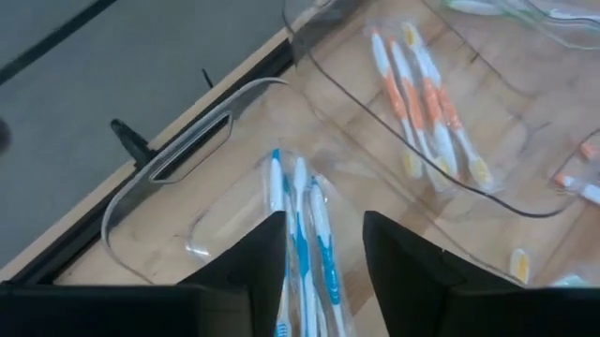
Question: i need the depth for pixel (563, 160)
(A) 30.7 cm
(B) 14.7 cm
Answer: (A)

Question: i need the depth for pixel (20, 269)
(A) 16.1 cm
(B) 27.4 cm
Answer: (B)

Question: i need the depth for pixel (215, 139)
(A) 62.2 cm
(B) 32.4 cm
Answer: (B)

